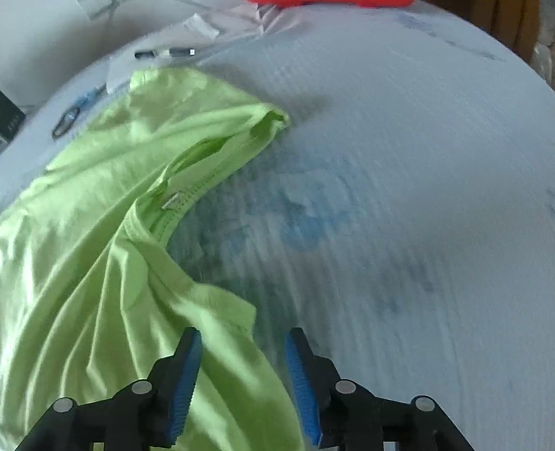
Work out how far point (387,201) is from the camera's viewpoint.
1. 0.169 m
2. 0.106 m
1.
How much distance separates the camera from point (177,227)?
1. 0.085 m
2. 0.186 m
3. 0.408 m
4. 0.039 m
2.
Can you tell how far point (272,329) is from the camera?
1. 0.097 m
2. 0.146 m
2.
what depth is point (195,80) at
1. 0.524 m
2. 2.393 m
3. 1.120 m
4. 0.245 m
4.
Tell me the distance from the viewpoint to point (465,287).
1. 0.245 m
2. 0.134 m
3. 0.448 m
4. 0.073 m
2.
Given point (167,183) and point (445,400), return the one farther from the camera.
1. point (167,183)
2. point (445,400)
1.
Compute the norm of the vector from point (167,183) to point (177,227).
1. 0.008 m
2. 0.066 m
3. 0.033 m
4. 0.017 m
3.
